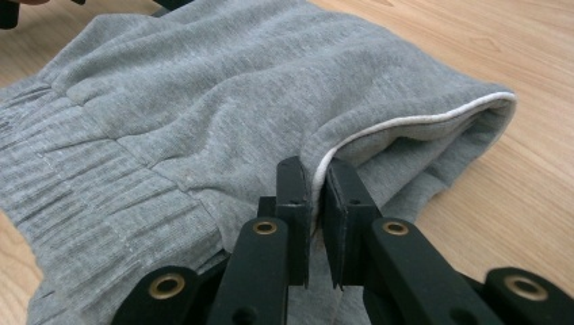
Question: Give me the range from the camera to the surface at (490, 236). Tell me briefly.
Answer: 14.2 cm, roughly.

Question: If I'm looking through this camera, how far away is the surface at (142, 35)? Tell me briefly.
Answer: The depth is 19.1 cm.

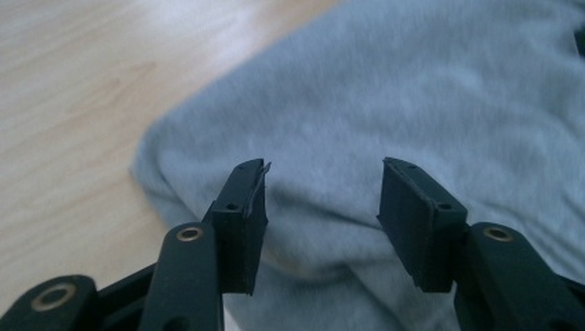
Question: Give me the range from the camera to the surface at (228, 119). Tell me briefly.
Answer: 15.6 cm, roughly.

Question: If I'm looking through this camera, how far away is the surface at (490, 153)? Tell me briefly.
Answer: The depth is 14.6 cm.

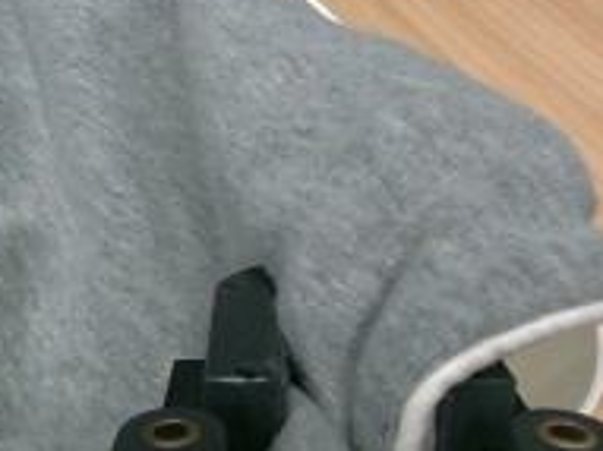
Question: Give me the range from the camera to the surface at (484, 216). Tell me briefly.
Answer: 8.5 cm, roughly.

Question: If I'm looking through this camera, how far away is the surface at (105, 14)? Tell me briefly.
Answer: The depth is 14.7 cm.

